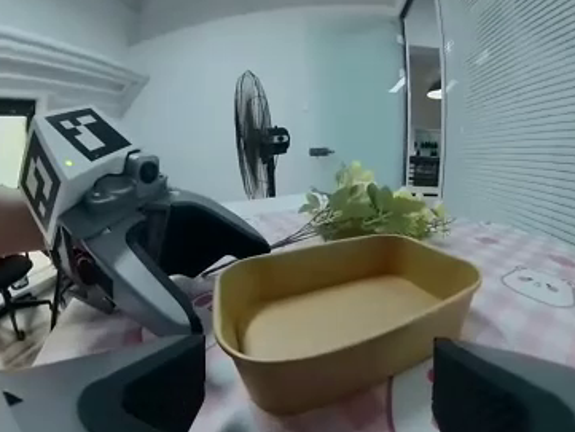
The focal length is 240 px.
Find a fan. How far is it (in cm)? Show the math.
Location: (263, 142)
Edge pixels: (237, 135), (288, 131)
Span in the image = √((288 - 237)² + (135 - 131)²) = 51 px
True span ≈ 29.2 cm
Distance from the camera = focal length × true span / span in the image = 240 × 29.2 / 51 = 137.4 cm
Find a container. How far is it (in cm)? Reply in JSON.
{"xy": [316, 322], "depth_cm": 17.1}
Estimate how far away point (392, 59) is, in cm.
194.0
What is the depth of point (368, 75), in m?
2.008
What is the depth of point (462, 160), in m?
1.068
